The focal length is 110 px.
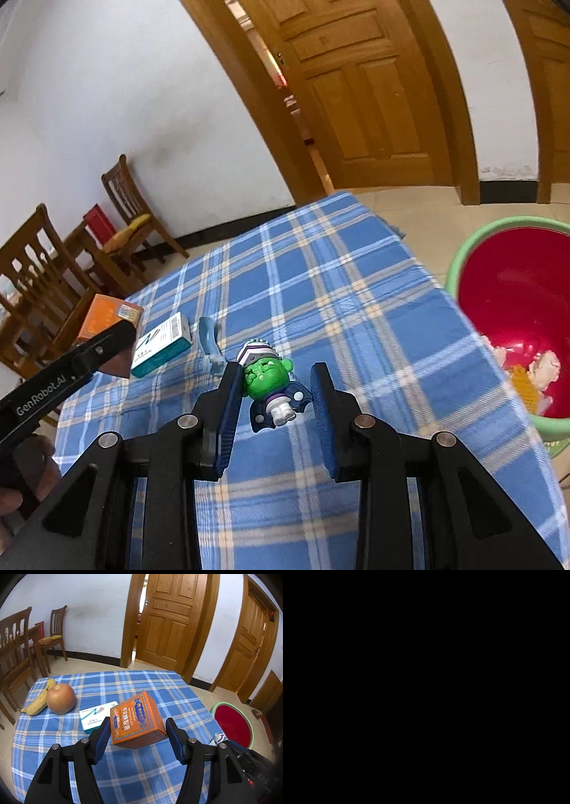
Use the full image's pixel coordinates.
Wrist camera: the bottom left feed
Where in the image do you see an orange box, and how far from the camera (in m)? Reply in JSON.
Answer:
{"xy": [136, 722], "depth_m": 0.097}

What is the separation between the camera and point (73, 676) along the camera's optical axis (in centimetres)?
30.9

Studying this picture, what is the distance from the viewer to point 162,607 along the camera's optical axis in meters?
1.114

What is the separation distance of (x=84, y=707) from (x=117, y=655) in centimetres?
127.5

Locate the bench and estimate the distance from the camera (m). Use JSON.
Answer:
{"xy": [123, 768], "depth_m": 0.149}

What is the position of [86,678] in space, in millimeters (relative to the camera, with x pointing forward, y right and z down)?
(311, -169, -38)

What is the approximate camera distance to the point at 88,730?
17.8cm

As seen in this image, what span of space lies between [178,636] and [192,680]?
0.613 m

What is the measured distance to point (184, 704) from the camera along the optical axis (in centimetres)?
29.9

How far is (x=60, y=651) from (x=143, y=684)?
190.4cm

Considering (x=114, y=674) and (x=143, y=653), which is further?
(x=143, y=653)

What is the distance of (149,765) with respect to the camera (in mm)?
161

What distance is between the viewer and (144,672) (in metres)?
0.394

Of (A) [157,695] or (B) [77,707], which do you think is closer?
(B) [77,707]

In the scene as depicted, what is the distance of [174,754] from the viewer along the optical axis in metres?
0.180

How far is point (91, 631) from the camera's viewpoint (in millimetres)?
1207

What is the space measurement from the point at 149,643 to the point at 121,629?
509 mm

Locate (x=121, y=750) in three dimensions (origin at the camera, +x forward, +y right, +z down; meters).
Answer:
(0.175, -0.034, 0.108)

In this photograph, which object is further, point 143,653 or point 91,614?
point 143,653
